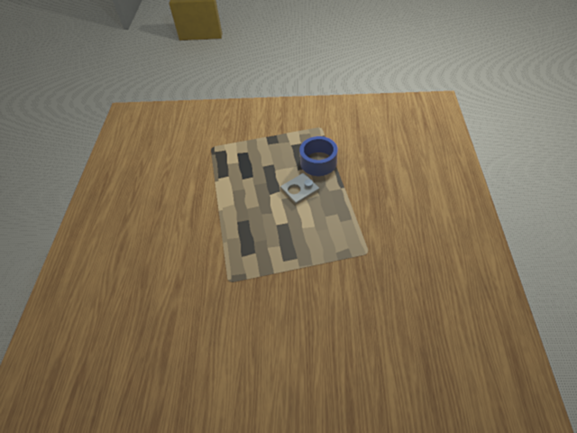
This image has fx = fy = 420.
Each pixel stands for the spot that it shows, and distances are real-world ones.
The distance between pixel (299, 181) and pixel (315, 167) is 0.052 m.
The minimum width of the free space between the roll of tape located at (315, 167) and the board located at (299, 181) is 0.012 m.
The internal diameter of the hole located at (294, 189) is 0.033 m.
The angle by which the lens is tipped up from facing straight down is 37 deg.
